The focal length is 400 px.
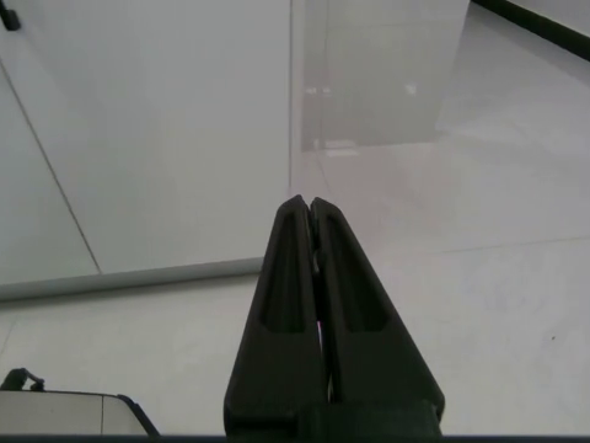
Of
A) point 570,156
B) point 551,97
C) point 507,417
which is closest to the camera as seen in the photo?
point 507,417

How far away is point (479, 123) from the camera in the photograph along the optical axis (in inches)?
55.28

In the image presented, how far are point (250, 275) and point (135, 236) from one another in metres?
0.273

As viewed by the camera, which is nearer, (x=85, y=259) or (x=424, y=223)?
(x=85, y=259)

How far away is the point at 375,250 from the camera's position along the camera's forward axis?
0.984m

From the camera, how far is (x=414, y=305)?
87.6cm

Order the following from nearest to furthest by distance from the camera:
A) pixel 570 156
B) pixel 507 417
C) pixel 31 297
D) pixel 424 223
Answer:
pixel 507 417 < pixel 31 297 < pixel 424 223 < pixel 570 156

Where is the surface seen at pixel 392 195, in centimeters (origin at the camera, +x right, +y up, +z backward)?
(27.2, 7.3, -113.2)

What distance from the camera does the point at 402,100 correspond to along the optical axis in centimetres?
132.7

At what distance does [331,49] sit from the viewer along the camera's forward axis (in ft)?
3.882

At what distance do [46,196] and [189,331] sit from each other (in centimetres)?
37.3

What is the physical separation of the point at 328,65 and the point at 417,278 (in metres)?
0.687

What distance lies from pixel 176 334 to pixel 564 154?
4.146 ft

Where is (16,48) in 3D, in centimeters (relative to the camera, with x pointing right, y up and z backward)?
(-36.2, 22.5, -50.7)

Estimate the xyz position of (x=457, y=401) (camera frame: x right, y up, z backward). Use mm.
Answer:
(293, -325, -730)

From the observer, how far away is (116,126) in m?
0.596

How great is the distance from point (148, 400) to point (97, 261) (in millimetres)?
279

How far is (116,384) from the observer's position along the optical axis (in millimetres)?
742

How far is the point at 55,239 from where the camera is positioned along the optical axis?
28.26 inches

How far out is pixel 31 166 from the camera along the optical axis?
617mm

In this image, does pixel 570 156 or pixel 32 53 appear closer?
pixel 32 53

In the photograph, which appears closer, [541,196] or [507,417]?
[507,417]

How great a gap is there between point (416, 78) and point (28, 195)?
1118 mm
